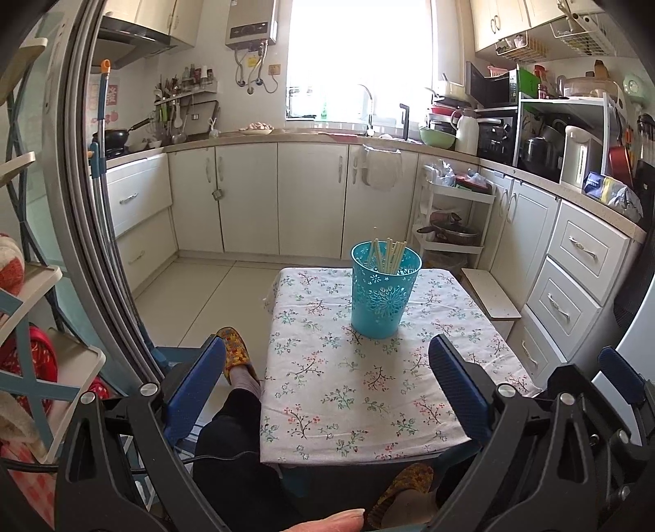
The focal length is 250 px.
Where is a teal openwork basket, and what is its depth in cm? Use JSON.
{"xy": [380, 296], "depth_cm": 41.6}
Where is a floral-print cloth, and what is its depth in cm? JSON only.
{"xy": [344, 397], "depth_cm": 35.4}
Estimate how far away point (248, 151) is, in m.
1.21
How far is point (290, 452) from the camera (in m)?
0.26
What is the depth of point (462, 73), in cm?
124.3
